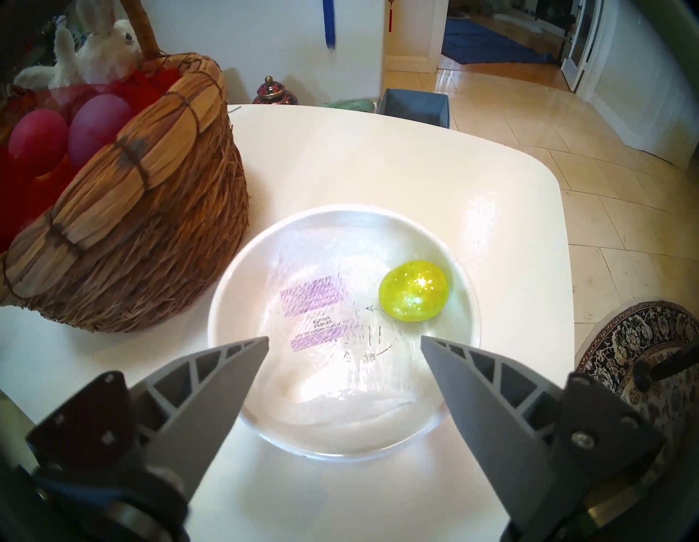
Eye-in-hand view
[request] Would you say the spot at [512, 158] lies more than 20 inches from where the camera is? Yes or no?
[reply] no
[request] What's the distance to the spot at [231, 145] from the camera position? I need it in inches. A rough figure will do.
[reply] 7 inches
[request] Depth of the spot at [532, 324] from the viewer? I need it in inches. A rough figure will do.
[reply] 7 inches
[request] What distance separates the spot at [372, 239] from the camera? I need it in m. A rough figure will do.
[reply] 0.18 metres
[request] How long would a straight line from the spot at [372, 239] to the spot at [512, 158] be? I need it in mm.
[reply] 221 millimetres
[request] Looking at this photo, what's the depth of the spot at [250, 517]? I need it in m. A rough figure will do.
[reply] 0.12 metres
